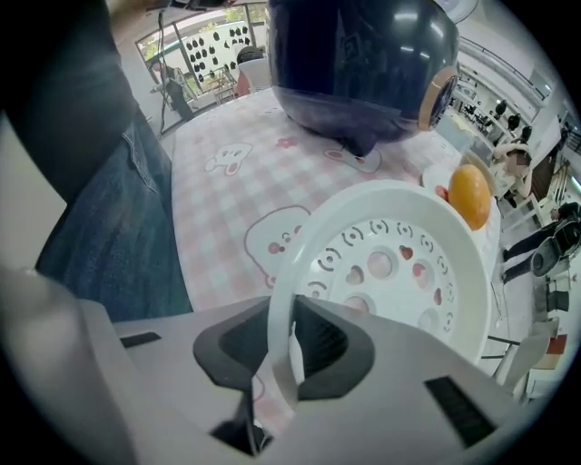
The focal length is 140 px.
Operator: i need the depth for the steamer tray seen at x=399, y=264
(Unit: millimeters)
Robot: 124 mm
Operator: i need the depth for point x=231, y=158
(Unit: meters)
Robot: 0.211 m
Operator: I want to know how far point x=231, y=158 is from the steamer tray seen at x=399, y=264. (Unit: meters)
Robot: 0.286 m
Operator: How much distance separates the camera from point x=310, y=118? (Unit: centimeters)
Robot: 15.8 cm
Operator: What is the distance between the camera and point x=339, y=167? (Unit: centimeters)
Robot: 17.8 cm
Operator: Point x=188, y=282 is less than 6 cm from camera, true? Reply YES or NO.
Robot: NO
